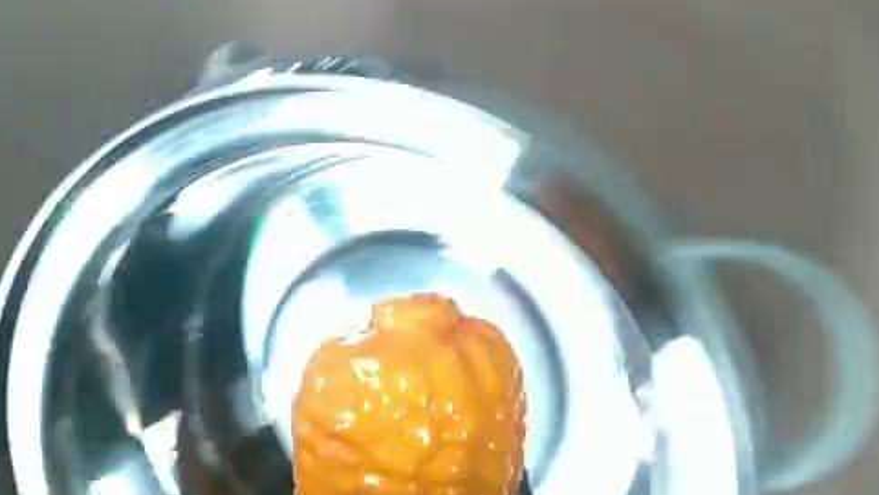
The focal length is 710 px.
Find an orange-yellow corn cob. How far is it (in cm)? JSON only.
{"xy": [407, 440], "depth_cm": 11.1}
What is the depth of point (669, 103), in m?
0.30
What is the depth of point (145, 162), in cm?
17.9
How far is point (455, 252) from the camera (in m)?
0.23
